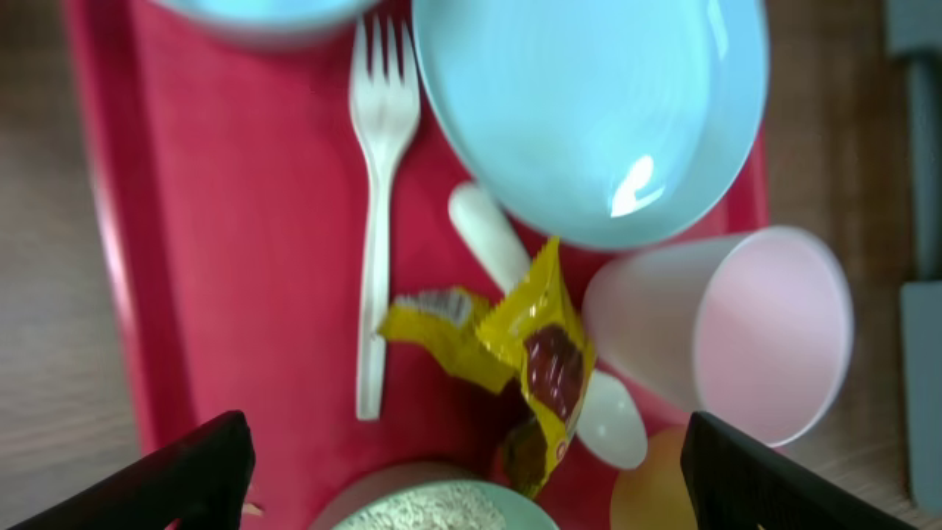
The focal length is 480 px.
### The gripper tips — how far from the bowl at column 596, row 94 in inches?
7.5 in

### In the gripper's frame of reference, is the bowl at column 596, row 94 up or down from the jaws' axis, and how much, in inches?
up: 1.8 in

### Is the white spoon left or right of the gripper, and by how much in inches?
right: 2.7 in

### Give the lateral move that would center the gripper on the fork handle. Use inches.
left: 1.5 in

